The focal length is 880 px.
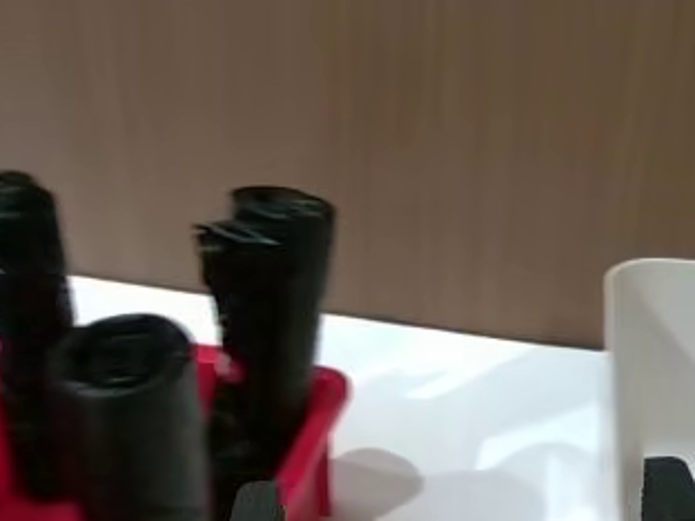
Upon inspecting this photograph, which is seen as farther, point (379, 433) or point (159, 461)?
point (379, 433)

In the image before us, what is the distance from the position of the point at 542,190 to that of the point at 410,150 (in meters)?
0.085

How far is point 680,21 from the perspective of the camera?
45.6cm

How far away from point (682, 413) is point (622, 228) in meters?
0.122

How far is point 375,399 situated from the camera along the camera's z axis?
1.733ft

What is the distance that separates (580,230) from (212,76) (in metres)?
0.249

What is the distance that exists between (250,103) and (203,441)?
1.035 feet

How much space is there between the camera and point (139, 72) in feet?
1.883

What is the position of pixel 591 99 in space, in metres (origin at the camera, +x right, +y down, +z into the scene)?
(0.141, -0.093, 0.491)

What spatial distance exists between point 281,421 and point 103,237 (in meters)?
0.305

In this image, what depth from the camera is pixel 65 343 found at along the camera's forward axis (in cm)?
27.9

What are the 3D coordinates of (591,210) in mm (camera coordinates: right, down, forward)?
(149, -30, 522)

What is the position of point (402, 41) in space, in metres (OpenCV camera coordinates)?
(0.032, -0.129, 0.511)

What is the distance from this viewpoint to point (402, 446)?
1.595 ft

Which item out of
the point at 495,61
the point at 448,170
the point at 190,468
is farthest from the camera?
the point at 448,170

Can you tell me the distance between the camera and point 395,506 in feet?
1.461

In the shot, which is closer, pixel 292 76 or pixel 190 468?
pixel 190 468

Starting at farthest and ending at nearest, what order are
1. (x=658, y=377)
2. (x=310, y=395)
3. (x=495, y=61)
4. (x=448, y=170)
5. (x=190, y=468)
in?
(x=448, y=170) > (x=495, y=61) > (x=658, y=377) > (x=310, y=395) > (x=190, y=468)

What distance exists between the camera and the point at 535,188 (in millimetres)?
527

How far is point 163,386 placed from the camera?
259 mm

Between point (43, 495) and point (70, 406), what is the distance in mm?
210

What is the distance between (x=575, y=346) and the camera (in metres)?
0.568

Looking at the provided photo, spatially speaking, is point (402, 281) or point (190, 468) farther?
point (402, 281)
